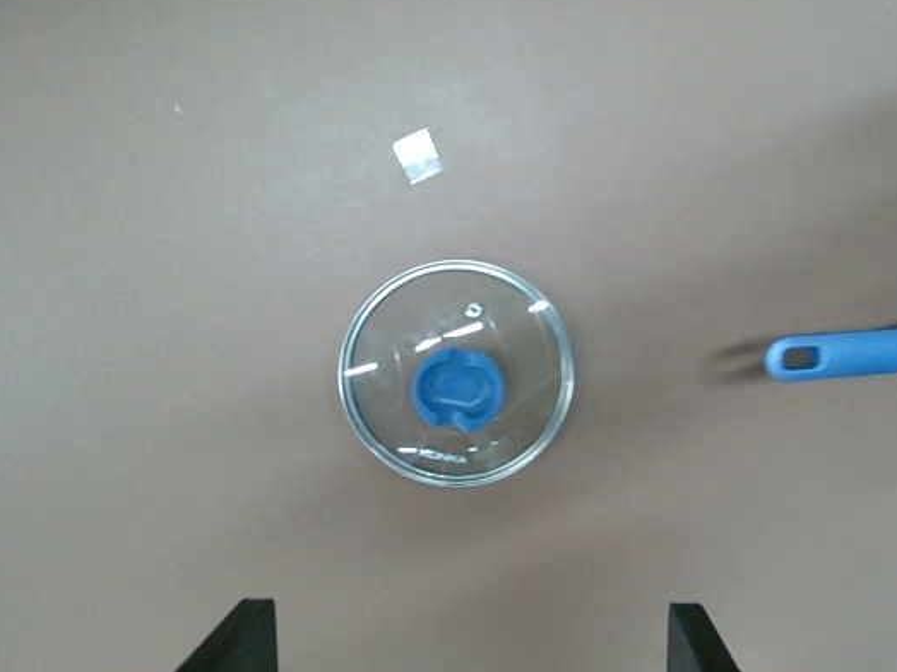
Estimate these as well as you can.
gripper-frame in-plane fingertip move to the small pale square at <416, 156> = left: 6.0 cm; up: 18.1 cm
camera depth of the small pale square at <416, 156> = 46.3 cm
